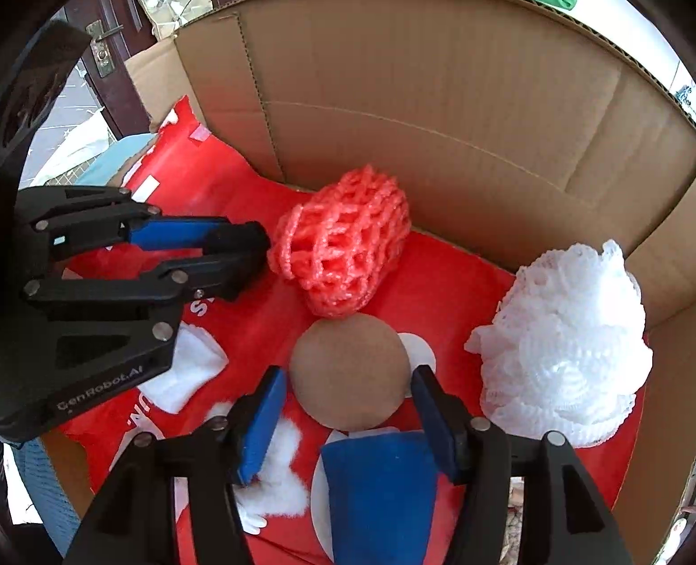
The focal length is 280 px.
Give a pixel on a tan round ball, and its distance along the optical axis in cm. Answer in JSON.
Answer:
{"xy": [349, 371], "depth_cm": 11.4}

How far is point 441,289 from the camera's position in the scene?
142 millimetres

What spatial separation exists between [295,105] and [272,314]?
0.114 m

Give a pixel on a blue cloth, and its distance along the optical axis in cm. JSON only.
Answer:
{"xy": [383, 491], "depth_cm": 8.5}

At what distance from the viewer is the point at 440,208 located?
139 mm

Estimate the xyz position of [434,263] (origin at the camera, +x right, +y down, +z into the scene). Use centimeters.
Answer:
(4.9, -1.1, 14.9)

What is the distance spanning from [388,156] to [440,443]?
5.02 inches

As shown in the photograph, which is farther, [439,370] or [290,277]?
[439,370]

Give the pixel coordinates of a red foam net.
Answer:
(342, 246)

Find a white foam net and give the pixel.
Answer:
(565,348)

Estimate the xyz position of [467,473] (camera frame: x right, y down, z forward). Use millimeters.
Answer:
(34, 52, 57)

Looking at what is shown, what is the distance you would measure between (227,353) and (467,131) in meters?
0.156

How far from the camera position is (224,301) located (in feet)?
0.481

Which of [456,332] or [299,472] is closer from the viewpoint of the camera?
[299,472]

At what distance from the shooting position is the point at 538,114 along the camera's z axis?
6.8 cm

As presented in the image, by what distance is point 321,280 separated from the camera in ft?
0.307

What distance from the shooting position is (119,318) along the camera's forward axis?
7.0cm

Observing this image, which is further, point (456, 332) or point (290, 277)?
point (456, 332)

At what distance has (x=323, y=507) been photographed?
0.303ft

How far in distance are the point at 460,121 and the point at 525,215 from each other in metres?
0.054

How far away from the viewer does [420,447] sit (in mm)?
95
